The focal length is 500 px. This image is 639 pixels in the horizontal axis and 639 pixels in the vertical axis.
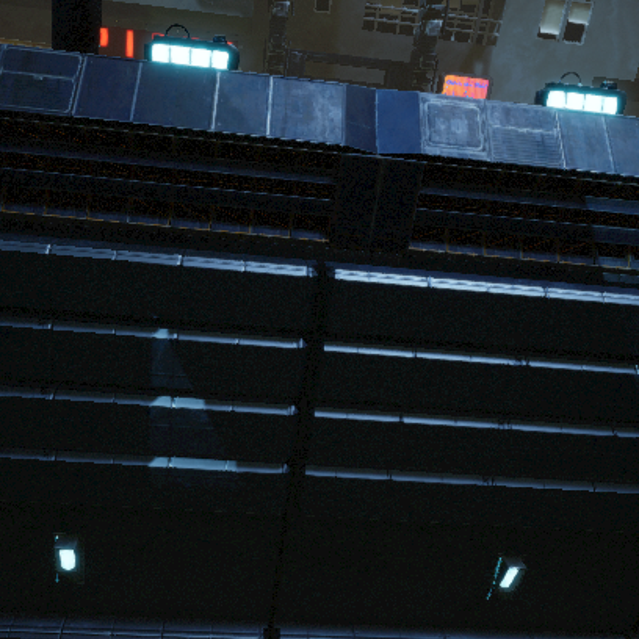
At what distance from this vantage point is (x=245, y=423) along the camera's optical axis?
662cm

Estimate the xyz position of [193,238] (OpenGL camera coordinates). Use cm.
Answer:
(-158, 101, -601)

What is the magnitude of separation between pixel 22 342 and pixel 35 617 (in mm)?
4787

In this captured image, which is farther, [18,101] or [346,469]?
[346,469]

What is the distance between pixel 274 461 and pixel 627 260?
5.40 m

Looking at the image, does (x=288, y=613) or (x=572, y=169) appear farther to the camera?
(x=288, y=613)

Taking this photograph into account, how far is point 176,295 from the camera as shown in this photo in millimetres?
5821

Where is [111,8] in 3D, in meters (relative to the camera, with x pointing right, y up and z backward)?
(-6.36, 9.52, -13.96)

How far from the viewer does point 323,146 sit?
5.91 m

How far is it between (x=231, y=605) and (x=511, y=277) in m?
6.42

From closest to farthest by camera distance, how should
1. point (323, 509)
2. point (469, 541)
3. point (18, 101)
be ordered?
point (18, 101), point (323, 509), point (469, 541)

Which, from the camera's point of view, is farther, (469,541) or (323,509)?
(469,541)

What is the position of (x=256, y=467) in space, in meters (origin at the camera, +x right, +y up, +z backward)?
(-0.90, -1.97, -6.96)

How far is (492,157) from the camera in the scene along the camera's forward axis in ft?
20.6

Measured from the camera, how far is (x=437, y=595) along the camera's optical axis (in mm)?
8528

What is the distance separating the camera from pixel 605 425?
7.51 meters

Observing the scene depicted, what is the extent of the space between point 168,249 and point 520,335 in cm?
454

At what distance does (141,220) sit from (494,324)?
15.0ft

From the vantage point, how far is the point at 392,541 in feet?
26.2

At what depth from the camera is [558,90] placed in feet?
24.8

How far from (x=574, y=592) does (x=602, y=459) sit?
271cm

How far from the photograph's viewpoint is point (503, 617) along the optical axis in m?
8.89

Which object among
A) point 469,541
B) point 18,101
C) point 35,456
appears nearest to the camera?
point 18,101
